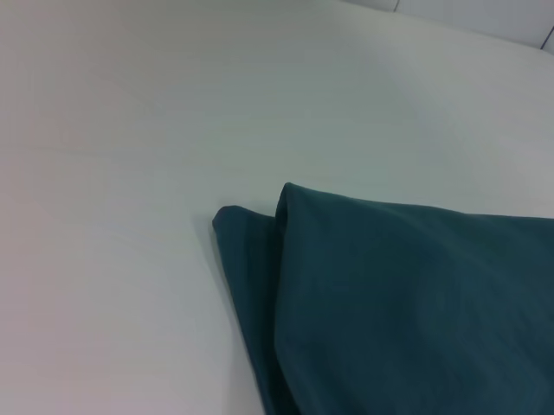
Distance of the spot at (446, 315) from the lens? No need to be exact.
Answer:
~30 cm
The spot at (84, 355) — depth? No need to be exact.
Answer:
~23 cm
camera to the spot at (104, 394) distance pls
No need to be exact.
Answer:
~22 cm
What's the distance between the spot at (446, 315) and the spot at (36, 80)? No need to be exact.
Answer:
~33 cm
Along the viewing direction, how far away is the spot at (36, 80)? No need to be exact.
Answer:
~40 cm
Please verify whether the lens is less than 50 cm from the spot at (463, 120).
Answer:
No
